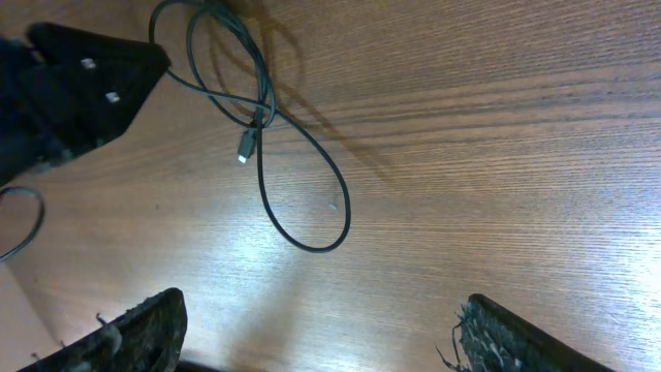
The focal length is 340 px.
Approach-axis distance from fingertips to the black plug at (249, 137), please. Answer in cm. approximately 21.6 cm
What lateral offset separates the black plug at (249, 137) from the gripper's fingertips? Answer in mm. left by 71 mm
